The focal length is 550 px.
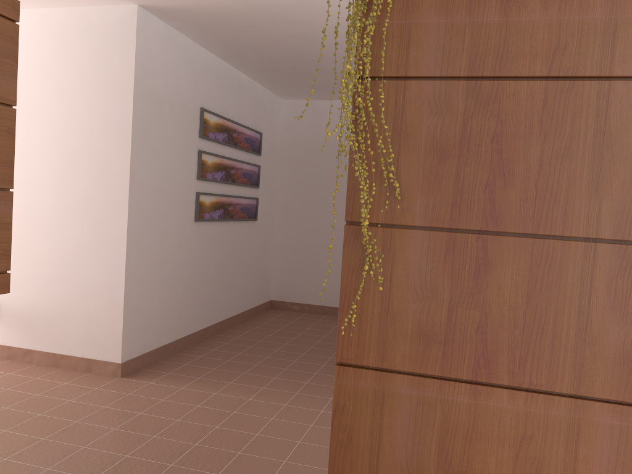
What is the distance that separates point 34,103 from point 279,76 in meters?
2.31

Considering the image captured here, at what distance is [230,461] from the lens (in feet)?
8.61

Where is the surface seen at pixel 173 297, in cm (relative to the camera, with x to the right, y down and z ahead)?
(-113, 48, 434)

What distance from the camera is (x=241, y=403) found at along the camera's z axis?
3.39 metres

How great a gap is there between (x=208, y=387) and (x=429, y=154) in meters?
2.69

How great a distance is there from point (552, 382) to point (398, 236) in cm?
54

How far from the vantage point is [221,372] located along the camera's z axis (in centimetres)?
399

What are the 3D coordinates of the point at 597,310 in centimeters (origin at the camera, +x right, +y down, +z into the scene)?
(71, 18, 137)

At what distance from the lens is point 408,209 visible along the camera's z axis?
4.87 feet

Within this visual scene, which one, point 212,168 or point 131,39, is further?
point 212,168

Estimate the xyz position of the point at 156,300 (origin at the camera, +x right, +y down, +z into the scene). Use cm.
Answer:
(-120, 47, 410)

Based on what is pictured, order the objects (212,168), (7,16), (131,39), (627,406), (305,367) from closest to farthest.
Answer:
(627,406)
(7,16)
(131,39)
(305,367)
(212,168)

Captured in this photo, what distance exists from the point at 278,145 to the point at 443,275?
17.0 feet

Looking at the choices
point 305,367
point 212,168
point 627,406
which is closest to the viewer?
point 627,406

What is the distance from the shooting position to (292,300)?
6.55 m

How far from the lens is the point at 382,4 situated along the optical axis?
1484mm

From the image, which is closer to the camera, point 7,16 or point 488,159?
point 488,159

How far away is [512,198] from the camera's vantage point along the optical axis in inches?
55.7

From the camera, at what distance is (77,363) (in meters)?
3.81

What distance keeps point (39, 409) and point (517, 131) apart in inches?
116

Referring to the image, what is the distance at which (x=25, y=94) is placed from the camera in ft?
12.7

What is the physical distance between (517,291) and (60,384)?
313 cm

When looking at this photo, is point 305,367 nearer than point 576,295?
No
